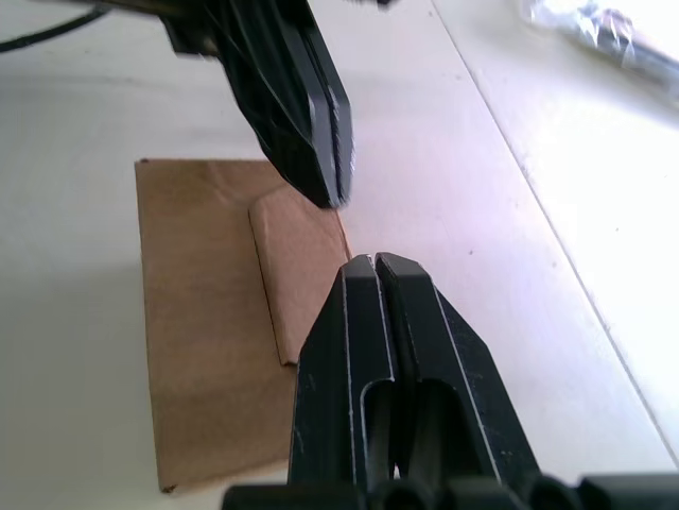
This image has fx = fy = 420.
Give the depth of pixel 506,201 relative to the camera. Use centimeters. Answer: 26.1 centimeters
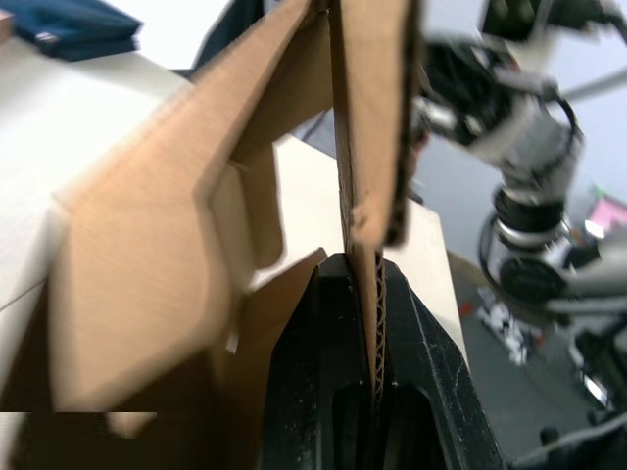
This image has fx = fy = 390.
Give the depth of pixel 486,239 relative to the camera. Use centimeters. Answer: 38.8 centimeters
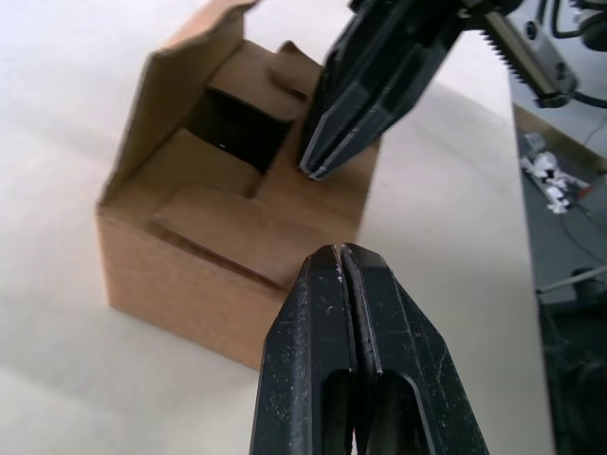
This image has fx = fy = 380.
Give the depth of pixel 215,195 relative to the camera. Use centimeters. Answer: 10.7 centimeters
